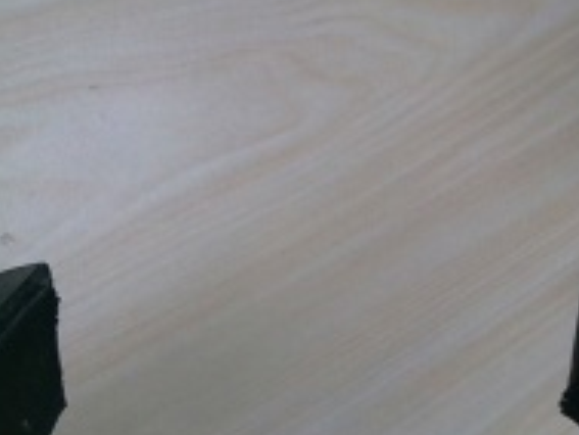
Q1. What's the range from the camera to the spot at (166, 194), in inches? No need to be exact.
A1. The camera is 8 in from the spot at (166, 194).

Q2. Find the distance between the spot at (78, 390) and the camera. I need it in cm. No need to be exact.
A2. Depth: 18 cm.

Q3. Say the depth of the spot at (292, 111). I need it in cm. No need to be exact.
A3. Roughly 22 cm from the viewpoint.

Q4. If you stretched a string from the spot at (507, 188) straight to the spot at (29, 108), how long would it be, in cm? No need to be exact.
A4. Around 17 cm.

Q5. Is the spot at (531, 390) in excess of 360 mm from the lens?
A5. No.

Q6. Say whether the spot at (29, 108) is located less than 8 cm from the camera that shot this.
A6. No.

